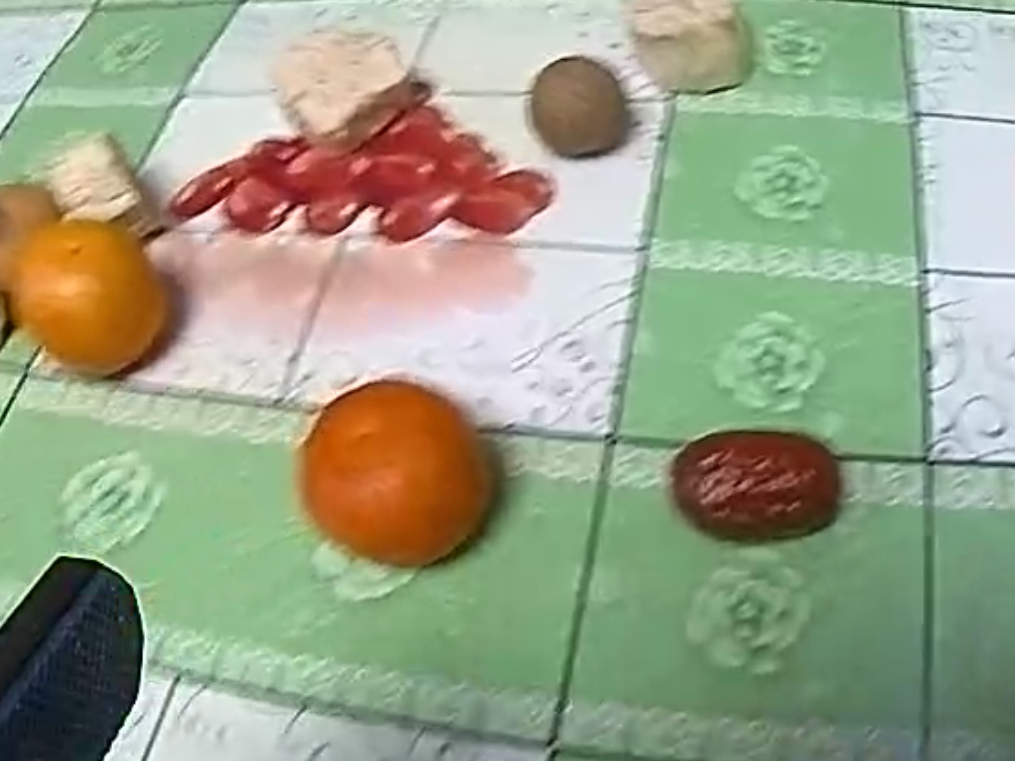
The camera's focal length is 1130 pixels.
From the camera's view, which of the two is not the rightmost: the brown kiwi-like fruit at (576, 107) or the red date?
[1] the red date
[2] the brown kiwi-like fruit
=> 2
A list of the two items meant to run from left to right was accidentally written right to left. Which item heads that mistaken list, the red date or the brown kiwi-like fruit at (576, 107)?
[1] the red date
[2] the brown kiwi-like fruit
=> 1
